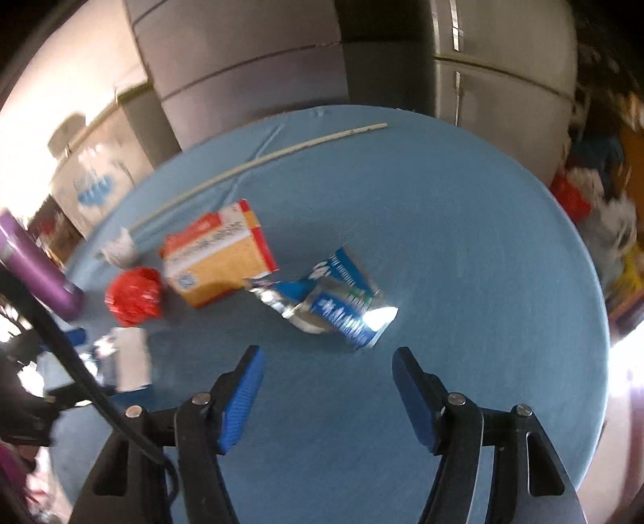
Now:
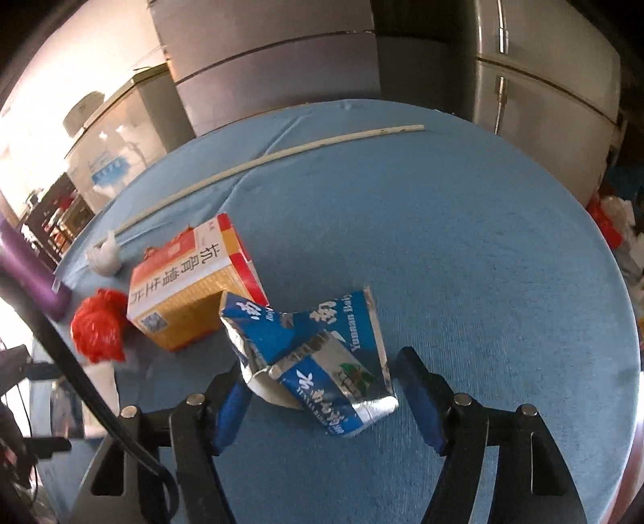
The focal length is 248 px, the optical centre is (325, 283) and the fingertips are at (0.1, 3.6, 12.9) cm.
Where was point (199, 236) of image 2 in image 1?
[224, 216]
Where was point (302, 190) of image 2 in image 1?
[293, 182]
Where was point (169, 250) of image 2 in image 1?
[198, 227]
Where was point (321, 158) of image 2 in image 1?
[303, 158]
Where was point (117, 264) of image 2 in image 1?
[135, 255]
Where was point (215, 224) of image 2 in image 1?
[236, 207]
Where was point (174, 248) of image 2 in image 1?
[203, 225]
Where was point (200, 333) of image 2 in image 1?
[223, 292]
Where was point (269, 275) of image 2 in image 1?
[276, 244]
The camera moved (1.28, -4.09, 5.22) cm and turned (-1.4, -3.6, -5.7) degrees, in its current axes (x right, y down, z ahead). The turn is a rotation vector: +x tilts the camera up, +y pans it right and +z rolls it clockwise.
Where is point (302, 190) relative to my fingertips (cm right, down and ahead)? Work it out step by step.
Match in image 1: (293, 182)
Lens distortion: too large to triangulate
Depth by eye ≈ 22.4 cm
Right of the camera ≈ -2.2 cm
Down from the camera ≈ -8.8 cm
From the fingertips = (right, down, depth) - fingertips = (-2.2, -8.8, 22.4) - (0.1, 3.6, 12.9) = (-2.3, -12.4, 9.5) cm
Would closing now pinch that exact spot? no
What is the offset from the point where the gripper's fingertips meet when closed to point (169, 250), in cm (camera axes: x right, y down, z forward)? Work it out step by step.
Match in image 1: (198, 227)
Lens distortion: too large to triangulate
Depth by eye ≈ 13.6 cm
Right of the camera ≈ -10.1 cm
Down from the camera ≈ -2.1 cm
From the fingertips = (right, down, depth) - fingertips = (-10.1, -2.1, 13.6) - (0.1, 3.6, 12.9) = (-10.2, -5.7, 0.7) cm
Would closing now pinch that exact spot? no
